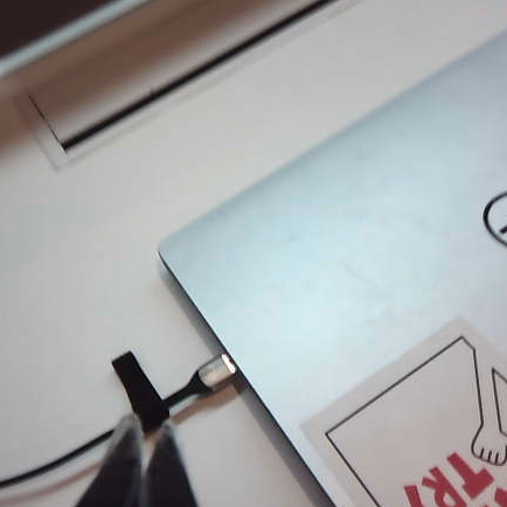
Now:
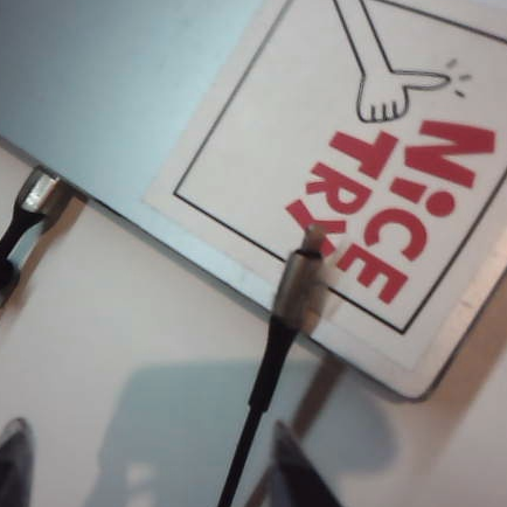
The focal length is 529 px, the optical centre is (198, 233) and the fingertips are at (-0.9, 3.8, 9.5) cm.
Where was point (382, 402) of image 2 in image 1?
out of view
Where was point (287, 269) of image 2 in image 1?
out of view
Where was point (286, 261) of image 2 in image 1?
out of view
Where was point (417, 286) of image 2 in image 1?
out of view
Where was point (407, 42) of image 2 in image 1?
out of view
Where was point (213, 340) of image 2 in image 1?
out of view
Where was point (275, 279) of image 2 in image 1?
out of view
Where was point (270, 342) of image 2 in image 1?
out of view
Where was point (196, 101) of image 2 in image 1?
[362, 377]
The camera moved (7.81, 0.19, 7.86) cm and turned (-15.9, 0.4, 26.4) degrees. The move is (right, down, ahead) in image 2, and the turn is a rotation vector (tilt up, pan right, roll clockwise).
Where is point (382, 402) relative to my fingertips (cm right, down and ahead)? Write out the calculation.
In image 1: out of view, so can't triangulate
Depth ≈ 14.6 cm
Right of the camera = (x - centre x) · depth / focal length = (382 - 198) · 14.6 / 529 = 5.1 cm
Down from the camera = (y - centre y) · depth / focal length = (402 - 233) · 14.6 / 529 = 4.7 cm
From the fingertips = (right, down, depth) - fingertips = (5.1, 4.7, 14.6) - (-0.9, 3.8, 9.5) = (6.0, 0.9, 5.1) cm
Between the fingers? no
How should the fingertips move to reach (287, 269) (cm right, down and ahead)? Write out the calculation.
In image 1: out of view, so can't triangulate
Depth ≈ 13.1 cm
Right of the camera = (x - centre x) · depth / focal length = (287 - 198) · 13.1 / 529 = 2.2 cm
Down from the camera = (y - centre y) · depth / focal length = (269 - 233) · 13.1 / 529 = 0.9 cm
From the fingertips = (right, down, depth) - fingertips = (2.2, 0.9, 13.1) - (-0.9, 3.8, 9.5) = (3.1, -2.9, 3.6) cm
Between the fingers? no
